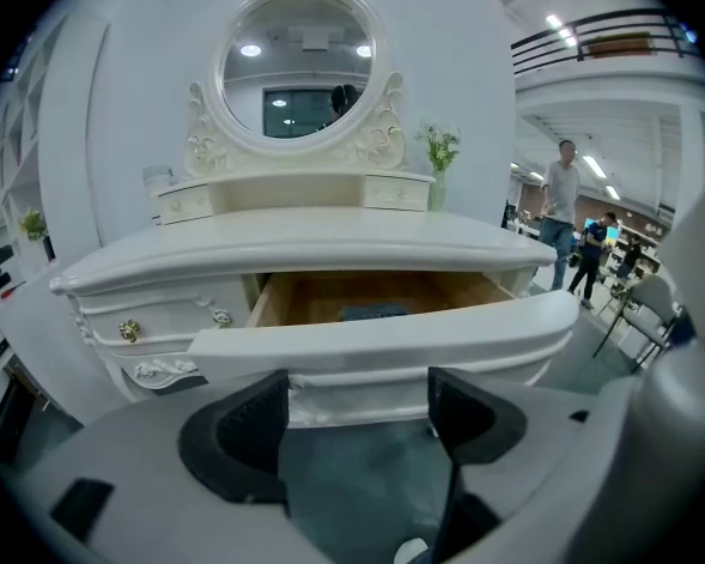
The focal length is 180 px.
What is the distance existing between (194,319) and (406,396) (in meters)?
0.25

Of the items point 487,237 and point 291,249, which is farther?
point 487,237

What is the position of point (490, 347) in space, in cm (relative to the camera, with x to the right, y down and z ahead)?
(8.0, 3.9, 8.6)

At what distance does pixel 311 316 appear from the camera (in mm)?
265

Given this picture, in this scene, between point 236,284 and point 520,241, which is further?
point 520,241

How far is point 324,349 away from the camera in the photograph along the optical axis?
0.278 feet

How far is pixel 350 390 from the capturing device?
0.09m

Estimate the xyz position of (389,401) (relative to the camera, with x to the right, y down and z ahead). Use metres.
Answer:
(0.022, 0.074, 0.098)

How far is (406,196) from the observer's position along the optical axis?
1.334 feet

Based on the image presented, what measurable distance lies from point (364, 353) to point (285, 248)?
11.6 centimetres

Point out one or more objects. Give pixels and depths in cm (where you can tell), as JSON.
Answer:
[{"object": "oval mirror", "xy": [301, 74]}, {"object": "small plant", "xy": [437, 165], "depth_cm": 43.5}]

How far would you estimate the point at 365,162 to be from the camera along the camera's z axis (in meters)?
0.45

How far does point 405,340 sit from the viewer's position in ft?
0.29

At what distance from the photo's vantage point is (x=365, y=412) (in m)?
0.10

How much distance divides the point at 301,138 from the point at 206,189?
27.6 centimetres

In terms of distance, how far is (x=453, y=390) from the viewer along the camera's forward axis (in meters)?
0.06

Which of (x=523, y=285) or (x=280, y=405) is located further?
(x=523, y=285)

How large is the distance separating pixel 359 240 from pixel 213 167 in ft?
1.78
